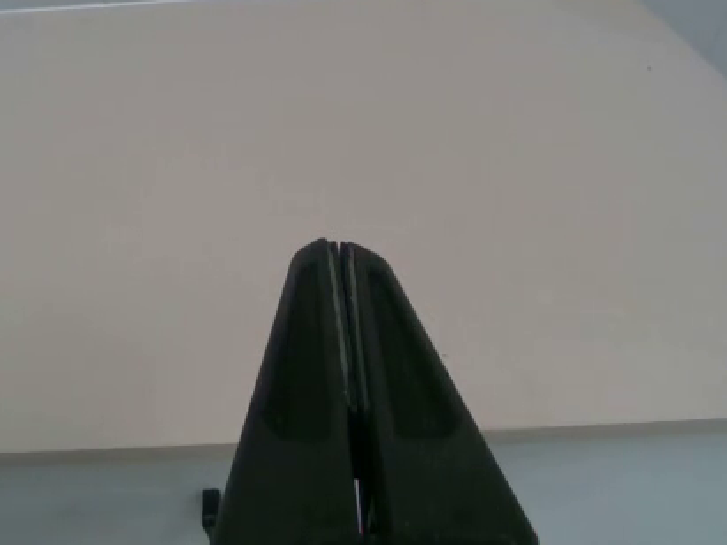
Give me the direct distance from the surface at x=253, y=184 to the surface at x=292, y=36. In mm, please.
That's roughly 262 millimetres.
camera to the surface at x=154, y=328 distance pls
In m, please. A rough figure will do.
Roughly 0.37 metres.
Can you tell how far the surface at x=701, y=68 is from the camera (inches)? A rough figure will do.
I'd estimate 24 inches.
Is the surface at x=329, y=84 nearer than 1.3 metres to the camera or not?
yep
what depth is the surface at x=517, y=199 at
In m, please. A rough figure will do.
Estimated at 0.47 metres.
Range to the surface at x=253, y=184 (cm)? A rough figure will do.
Roughly 47 centimetres.
